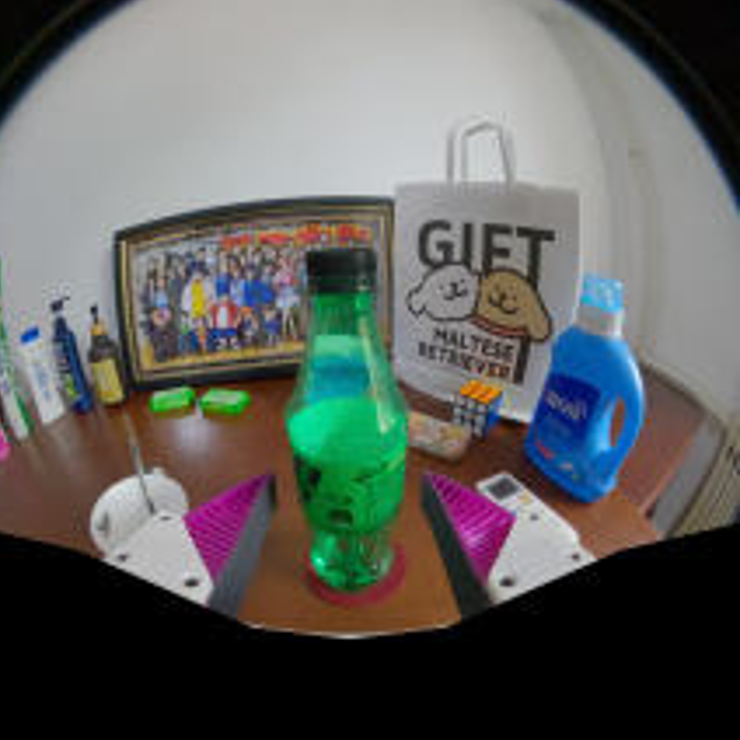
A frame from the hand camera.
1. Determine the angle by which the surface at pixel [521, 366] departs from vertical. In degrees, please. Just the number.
1
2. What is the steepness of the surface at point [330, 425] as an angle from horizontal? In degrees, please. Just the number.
61
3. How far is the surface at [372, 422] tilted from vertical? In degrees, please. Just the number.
29
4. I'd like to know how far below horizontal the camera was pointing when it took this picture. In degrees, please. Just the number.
24
